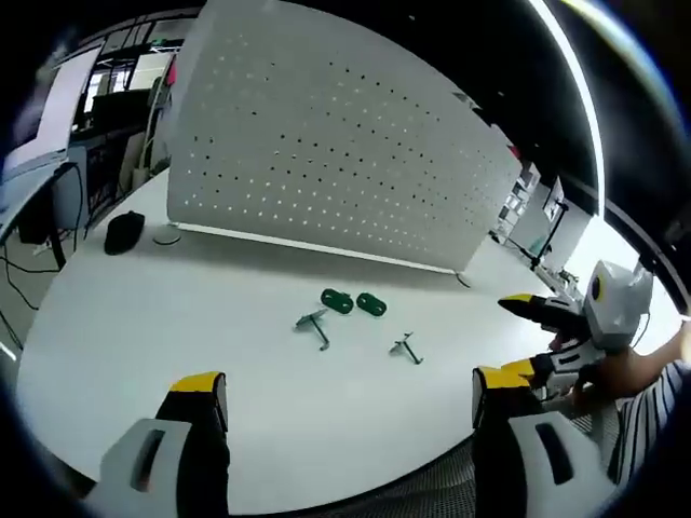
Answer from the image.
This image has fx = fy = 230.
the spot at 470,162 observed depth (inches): 15
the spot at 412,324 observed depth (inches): 13
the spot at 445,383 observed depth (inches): 10
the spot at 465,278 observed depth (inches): 24
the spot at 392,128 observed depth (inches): 12
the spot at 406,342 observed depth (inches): 11
